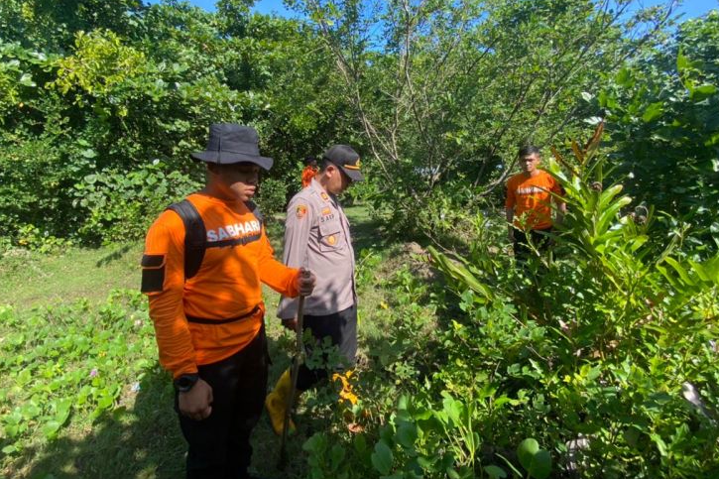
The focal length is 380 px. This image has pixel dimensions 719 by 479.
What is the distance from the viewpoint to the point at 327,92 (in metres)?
5.78

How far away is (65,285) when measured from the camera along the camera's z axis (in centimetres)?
528

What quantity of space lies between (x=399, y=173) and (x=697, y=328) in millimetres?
4774

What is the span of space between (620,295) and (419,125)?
423cm

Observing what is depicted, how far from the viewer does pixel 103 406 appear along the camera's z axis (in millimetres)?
2743

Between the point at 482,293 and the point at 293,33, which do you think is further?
the point at 293,33

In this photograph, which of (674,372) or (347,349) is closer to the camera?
(674,372)

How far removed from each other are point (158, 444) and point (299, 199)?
6.30 ft

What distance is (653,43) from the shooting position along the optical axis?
13.8 feet

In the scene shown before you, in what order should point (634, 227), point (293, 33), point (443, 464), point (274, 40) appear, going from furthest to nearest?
point (274, 40), point (293, 33), point (634, 227), point (443, 464)

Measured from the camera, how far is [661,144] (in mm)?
2012

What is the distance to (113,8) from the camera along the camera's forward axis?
7.32 m

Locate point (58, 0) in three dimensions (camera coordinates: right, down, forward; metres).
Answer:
(-5.47, -4.33, 6.78)

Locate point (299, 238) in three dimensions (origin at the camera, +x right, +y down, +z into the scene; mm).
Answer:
(-384, -6, 2402)

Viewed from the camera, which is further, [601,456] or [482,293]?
[482,293]

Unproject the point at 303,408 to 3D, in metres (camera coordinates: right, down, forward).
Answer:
(-0.41, 1.23, 2.79)

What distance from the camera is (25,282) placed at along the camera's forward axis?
5433 millimetres

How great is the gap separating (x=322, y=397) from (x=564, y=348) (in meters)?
1.14

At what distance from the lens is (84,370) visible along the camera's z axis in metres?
3.14

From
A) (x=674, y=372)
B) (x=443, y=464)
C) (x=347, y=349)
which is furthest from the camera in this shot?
(x=347, y=349)

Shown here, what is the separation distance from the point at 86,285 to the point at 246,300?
4766 mm

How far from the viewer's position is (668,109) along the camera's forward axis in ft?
6.41

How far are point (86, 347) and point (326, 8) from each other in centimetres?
435
